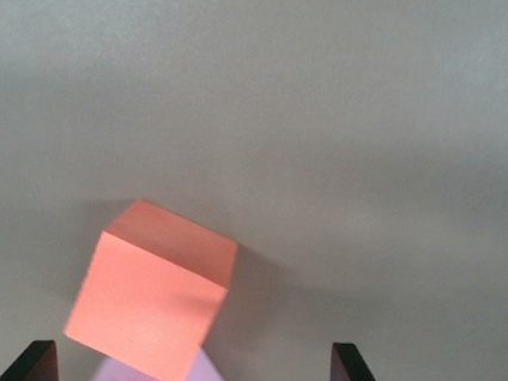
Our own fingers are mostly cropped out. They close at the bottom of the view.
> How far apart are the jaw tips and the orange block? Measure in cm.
5.5 cm
